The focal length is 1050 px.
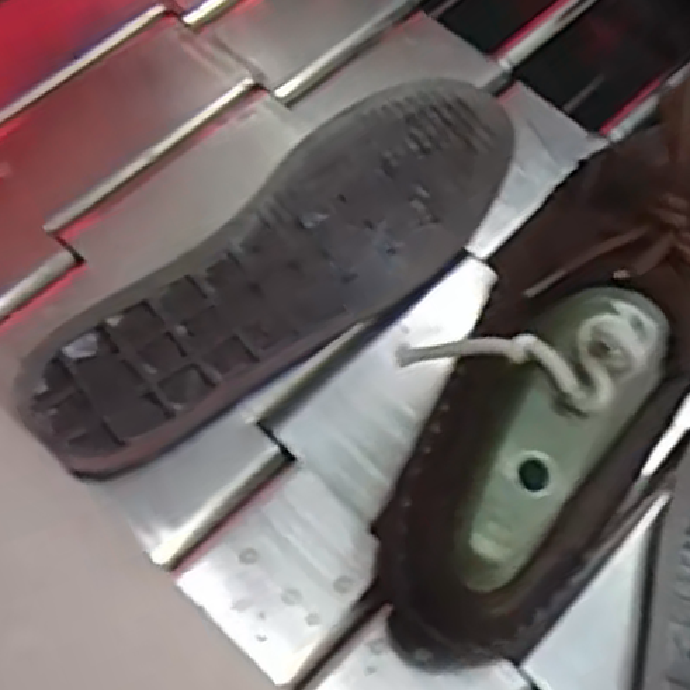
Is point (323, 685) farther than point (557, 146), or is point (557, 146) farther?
point (557, 146)

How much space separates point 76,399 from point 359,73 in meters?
0.21

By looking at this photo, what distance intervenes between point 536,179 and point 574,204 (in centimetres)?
5.2

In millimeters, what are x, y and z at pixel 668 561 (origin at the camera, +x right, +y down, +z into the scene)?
(124, 83, 415)

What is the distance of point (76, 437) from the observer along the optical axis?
411mm

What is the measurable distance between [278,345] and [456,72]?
0.18 m

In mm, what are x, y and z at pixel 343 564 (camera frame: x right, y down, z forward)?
(-1, 84, 406)

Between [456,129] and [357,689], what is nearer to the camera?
[357,689]

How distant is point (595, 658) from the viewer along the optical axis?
15.77 inches

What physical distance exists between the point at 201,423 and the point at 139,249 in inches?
3.36

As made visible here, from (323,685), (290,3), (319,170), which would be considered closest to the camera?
(323,685)

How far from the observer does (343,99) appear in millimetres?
500

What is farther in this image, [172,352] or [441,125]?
[441,125]

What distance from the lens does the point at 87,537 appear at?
343 mm

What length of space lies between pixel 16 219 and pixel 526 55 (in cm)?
26.8

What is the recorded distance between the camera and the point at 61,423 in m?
0.41

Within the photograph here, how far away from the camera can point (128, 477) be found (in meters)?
0.41

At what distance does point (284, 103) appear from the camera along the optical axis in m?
0.51

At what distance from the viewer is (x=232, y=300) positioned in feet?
1.46

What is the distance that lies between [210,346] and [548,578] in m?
0.16

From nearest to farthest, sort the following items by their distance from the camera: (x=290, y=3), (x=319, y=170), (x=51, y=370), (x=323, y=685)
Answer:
(x=323, y=685) → (x=51, y=370) → (x=319, y=170) → (x=290, y=3)

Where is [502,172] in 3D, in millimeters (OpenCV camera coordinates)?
(73, -81, 493)

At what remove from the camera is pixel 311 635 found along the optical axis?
1.292ft
